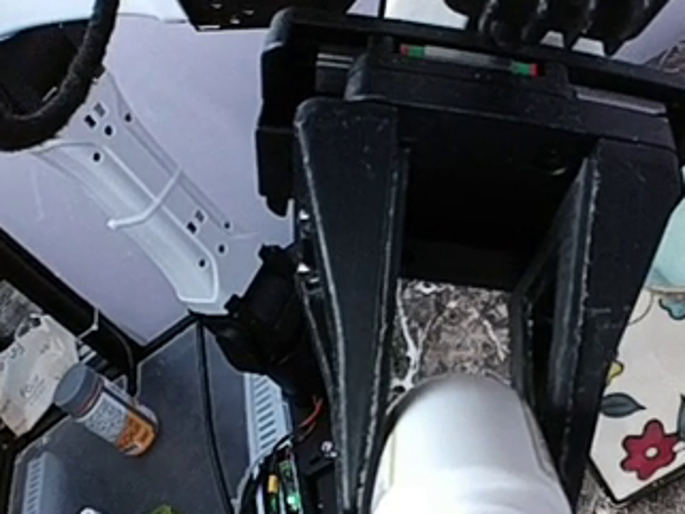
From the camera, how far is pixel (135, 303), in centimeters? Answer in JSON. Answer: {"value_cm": 82.9}
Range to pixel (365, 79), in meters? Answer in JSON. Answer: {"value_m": 0.146}
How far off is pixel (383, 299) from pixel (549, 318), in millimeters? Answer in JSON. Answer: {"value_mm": 47}
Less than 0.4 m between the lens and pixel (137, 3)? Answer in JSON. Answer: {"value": true}
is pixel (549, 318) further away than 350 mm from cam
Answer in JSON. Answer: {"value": false}
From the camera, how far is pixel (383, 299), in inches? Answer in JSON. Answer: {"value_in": 5.2}
